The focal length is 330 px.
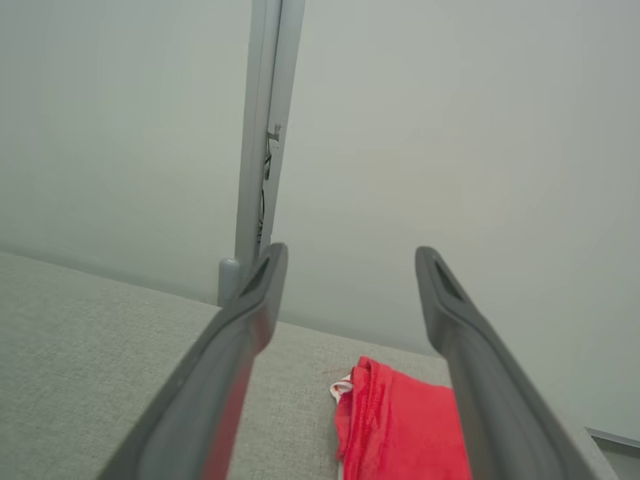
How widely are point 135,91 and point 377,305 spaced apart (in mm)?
539

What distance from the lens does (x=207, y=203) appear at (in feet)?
1.932

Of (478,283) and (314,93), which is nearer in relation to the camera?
(314,93)

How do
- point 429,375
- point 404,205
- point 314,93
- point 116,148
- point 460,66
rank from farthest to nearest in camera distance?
point 116,148
point 404,205
point 314,93
point 460,66
point 429,375

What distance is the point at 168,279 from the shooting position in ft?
2.251

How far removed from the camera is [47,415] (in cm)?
22.5

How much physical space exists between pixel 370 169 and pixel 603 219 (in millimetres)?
374

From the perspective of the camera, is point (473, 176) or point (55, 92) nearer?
point (473, 176)

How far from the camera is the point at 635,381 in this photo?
1.882 ft

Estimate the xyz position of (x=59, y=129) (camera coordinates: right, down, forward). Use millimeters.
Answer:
(-440, -188, 579)

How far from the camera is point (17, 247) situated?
72.9 cm

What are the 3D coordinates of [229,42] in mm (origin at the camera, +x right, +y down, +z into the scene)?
(-126, -277, 462)

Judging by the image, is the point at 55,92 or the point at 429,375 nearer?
the point at 429,375

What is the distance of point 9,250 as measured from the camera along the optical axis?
74.1 cm

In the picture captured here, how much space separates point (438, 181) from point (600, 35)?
0.271m

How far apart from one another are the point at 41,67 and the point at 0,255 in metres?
0.347

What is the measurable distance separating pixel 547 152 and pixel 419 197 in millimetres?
195

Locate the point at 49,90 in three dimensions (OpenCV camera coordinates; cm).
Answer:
(-43.7, -24.3, 55.1)

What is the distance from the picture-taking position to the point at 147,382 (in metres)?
0.260

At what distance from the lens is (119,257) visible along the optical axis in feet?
2.245

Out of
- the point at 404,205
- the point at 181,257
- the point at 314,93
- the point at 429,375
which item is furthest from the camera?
the point at 181,257

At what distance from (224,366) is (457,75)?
47.4cm

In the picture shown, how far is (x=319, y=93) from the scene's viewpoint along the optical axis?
1.535 feet
